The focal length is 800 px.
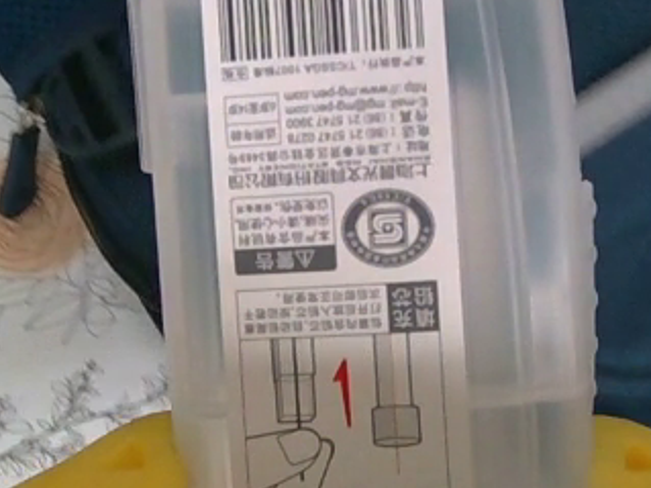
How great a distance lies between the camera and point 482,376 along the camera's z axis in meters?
0.079

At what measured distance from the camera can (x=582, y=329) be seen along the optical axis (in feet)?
0.272

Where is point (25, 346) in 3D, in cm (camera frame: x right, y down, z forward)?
(-8.8, 3.0, 24.4)

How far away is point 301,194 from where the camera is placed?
7.7cm

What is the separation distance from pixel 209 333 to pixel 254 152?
0.060 ft

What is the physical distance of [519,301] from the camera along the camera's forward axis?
7.9cm

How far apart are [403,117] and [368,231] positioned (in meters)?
0.012

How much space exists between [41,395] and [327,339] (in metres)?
0.186

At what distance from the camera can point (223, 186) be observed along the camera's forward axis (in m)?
0.078

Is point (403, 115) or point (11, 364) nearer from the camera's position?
point (403, 115)

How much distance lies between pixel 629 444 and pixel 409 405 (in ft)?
0.081

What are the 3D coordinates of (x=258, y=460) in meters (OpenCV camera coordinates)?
(-0.006, 0.021, 0.080)

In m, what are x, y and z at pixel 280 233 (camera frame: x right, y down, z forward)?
(-0.004, -0.001, 0.078)

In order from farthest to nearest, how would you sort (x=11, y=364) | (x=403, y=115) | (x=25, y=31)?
(x=11, y=364), (x=25, y=31), (x=403, y=115)

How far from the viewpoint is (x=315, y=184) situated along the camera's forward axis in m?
0.077

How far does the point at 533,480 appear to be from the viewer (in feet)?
0.261

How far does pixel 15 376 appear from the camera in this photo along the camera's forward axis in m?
0.242

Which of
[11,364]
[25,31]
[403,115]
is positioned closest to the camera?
[403,115]

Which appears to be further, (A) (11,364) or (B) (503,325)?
(A) (11,364)

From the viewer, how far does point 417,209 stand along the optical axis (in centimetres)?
7.7

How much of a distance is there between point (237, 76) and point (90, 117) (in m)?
0.129

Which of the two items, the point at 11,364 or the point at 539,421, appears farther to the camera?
the point at 11,364
